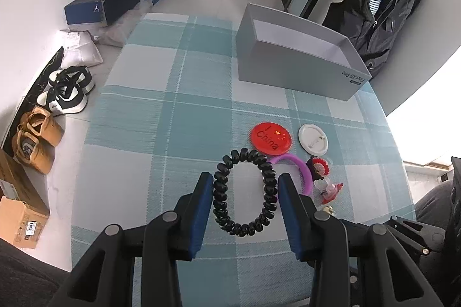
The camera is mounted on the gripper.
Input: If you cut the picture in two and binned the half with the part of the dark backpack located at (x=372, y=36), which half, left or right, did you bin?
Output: right
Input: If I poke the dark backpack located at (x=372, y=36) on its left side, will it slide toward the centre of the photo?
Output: no
